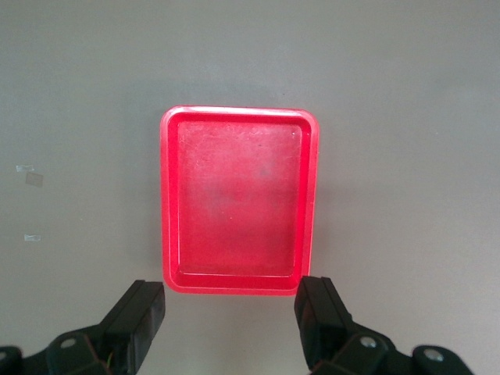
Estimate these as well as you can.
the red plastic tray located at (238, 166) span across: 26.3 centimetres
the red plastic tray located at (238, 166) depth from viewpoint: 53.9 centimetres
